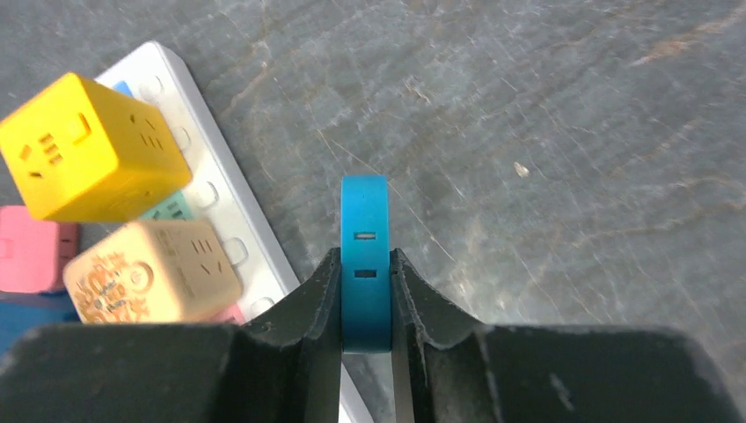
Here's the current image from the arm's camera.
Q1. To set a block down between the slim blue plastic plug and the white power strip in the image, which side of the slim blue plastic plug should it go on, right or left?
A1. Left

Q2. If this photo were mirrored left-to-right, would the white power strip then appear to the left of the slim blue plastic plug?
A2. No

